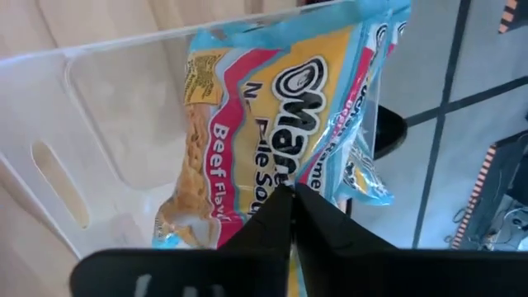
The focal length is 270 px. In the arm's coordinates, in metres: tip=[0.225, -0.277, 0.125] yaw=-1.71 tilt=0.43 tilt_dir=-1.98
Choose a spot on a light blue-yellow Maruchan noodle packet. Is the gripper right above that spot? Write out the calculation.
Light blue-yellow Maruchan noodle packet: at (272, 108)
Where the gripper would land: (214, 105)
Error right in the picture ~ -0.001 m
Error up in the picture ~ 0.032 m
Picture right, in the arm's axes = (cos(yaw), sin(yaw)) = (cos(-1.71), sin(-1.71)) = (-0.139, -0.990)
Picture up, in the arm's axes = (-sin(yaw), cos(yaw)) = (0.990, -0.139)
Move = error right * picture right + error up * picture up = -0.001 * (-0.139, -0.990) + 0.032 * (0.990, -0.139) = (0.032, -0.003) m
Goal = tip + move = (0.225, -0.277) + (0.032, -0.003) = (0.257, -0.280) m
Distance to move = sqrt(0.032**2 + (-0.003)**2) = 0.032 m
Lined up (within 0.02 m)? 0.032 >= 0.02, so no
